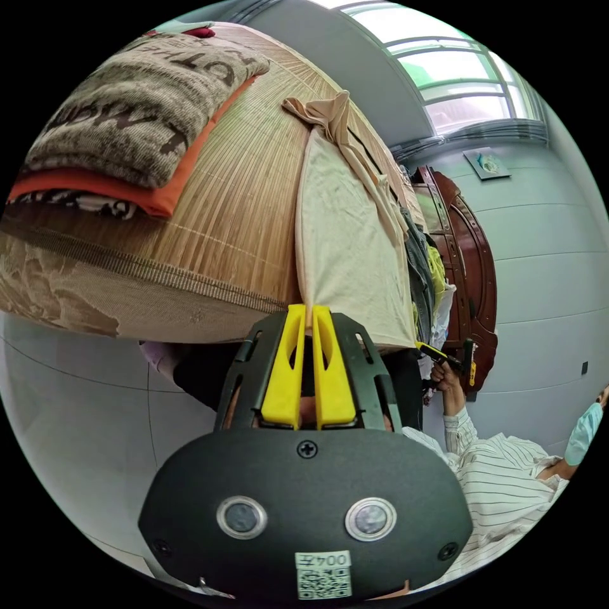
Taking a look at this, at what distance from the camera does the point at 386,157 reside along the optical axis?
1.106 metres

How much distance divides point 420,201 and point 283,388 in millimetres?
2395

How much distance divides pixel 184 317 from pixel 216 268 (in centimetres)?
6.3

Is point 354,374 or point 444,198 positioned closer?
point 354,374

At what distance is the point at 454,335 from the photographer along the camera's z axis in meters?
1.228

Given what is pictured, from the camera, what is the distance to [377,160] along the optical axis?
2.464ft

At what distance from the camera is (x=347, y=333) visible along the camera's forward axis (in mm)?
99

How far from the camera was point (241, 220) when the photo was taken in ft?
0.572

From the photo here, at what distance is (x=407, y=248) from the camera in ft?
2.573

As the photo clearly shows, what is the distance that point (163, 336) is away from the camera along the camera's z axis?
180 millimetres

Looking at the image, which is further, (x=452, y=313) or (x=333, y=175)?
(x=452, y=313)

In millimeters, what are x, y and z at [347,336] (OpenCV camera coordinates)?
(23, 14, 97)

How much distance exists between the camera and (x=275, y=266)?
0.671 ft

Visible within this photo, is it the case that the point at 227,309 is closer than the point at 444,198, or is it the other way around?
the point at 227,309

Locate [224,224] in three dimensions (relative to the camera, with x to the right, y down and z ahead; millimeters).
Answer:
(-84, -88, 160)

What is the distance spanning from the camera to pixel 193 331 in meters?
0.188

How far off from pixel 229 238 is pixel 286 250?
0.076 meters

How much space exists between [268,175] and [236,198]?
7.7 cm

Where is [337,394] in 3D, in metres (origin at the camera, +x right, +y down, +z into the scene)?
(0.012, 0.035, 0.069)

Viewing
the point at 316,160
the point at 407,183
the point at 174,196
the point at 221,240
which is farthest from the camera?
the point at 407,183

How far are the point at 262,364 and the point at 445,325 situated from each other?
3.937ft

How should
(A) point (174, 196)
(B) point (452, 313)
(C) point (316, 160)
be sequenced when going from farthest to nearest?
(B) point (452, 313) > (C) point (316, 160) > (A) point (174, 196)

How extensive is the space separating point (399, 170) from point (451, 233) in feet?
3.007
